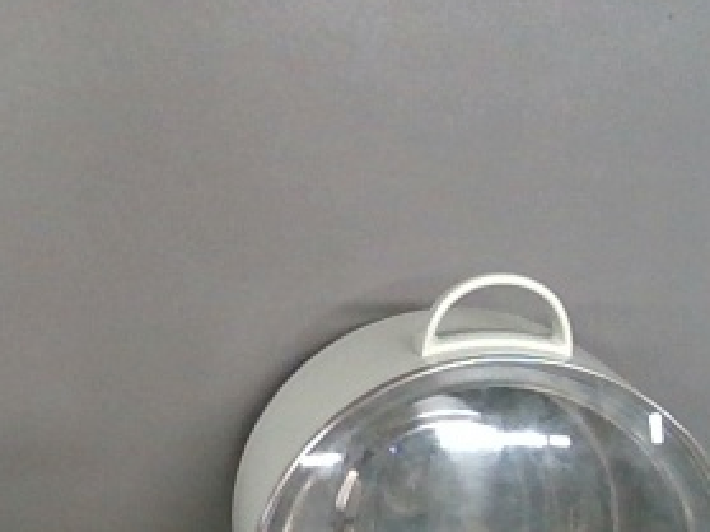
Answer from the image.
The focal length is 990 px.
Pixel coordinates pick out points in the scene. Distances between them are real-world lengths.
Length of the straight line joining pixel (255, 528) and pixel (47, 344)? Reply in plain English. distance from pixel (255, 528) to pixel (47, 344) is roughly 0.182m
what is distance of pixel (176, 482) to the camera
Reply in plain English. Seen from the camera, pixel (176, 482) lies at a depth of 0.590m.
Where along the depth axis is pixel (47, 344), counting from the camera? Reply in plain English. In this image, the depth of pixel (47, 344) is roughly 0.567m.
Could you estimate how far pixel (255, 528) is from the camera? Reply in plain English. Pixel (255, 528) is at a depth of 0.475m.
